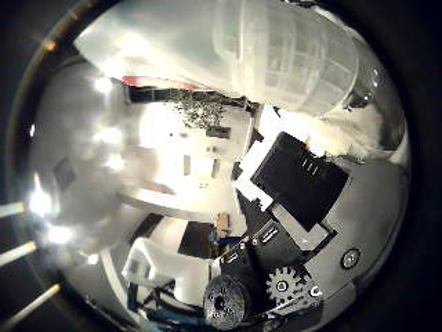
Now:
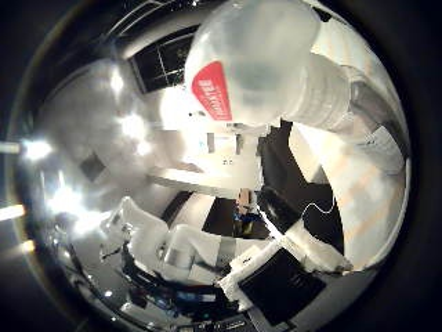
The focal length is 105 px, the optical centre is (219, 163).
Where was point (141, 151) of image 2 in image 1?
[115, 167]
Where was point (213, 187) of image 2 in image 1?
[190, 211]
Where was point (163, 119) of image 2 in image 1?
[141, 136]
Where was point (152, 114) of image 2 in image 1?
[132, 127]
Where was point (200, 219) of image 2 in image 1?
[176, 243]
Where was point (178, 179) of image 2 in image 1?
[152, 201]
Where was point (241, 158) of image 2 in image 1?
[217, 182]
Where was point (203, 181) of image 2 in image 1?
[178, 204]
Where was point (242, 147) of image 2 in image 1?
[218, 171]
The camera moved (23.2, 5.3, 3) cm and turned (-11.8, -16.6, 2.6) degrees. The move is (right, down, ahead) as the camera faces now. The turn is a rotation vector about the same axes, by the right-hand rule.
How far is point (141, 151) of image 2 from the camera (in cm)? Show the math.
Same point in image 1: (115, 167)
Lens distortion: too large to triangulate
Estimated depth ≈ 265.9 cm
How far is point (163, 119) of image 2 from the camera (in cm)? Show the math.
Same point in image 1: (141, 136)
Lens distortion: too large to triangulate
Estimated depth ≈ 292.6 cm
